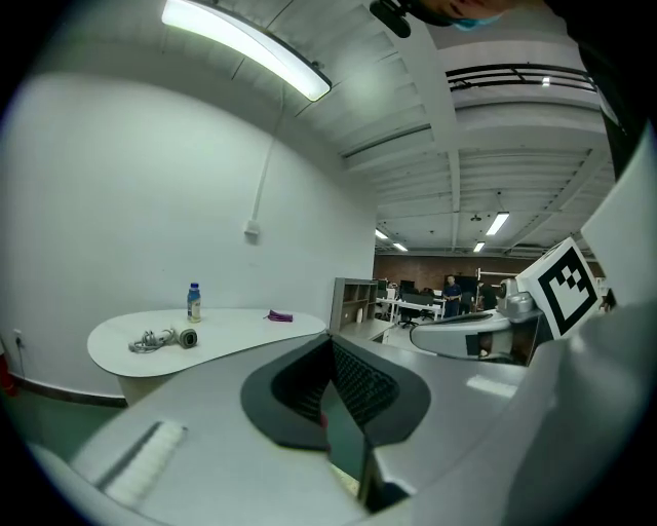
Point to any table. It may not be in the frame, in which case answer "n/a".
(221, 335)

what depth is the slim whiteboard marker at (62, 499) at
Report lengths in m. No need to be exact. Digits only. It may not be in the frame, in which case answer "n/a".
n/a

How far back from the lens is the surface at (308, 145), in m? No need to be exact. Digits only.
1.5

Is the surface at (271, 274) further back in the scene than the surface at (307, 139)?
nope

